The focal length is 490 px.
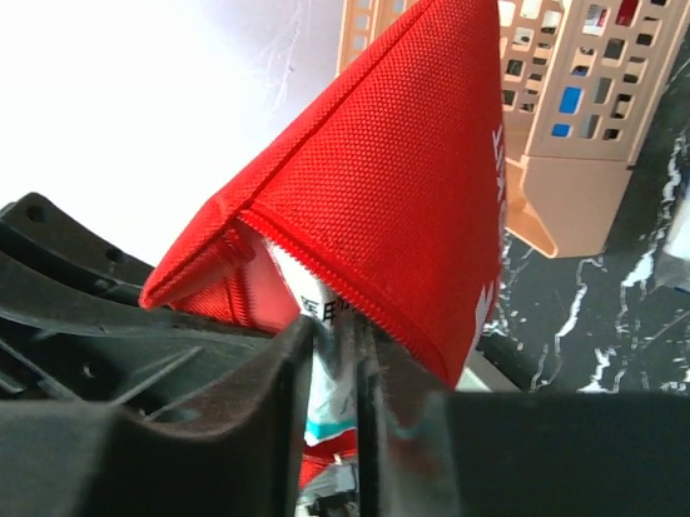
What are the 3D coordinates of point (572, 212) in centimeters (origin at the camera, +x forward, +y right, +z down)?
(31.0, 14.6, -3.0)

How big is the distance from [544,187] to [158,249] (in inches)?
19.45

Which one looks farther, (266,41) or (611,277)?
(266,41)

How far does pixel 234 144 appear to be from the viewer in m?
0.60

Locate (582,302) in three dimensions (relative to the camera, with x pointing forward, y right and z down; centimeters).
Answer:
(35.4, 17.5, 3.2)

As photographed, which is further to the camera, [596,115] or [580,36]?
[596,115]

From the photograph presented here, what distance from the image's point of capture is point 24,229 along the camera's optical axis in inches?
7.32

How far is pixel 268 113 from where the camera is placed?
598 millimetres

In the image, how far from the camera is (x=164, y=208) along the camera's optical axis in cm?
61.0

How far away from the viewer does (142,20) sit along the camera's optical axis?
510 mm

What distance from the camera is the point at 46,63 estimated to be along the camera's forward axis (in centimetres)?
50.1

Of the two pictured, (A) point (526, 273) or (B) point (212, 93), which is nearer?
(A) point (526, 273)

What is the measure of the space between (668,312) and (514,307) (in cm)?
14.0

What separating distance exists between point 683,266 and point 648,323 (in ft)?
0.19

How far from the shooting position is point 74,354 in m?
0.19

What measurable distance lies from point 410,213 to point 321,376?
0.05m

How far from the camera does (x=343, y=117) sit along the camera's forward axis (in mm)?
131

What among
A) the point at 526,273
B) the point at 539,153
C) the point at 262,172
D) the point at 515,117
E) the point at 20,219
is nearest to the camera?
the point at 262,172

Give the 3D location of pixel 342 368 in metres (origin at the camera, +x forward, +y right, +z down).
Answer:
(0.137, -0.001, 0.031)

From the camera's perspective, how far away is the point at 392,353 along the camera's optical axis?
10.7cm

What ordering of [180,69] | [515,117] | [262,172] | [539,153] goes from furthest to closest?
[180,69]
[515,117]
[539,153]
[262,172]

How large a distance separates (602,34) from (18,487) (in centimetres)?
31.1

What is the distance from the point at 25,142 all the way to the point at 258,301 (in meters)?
0.49
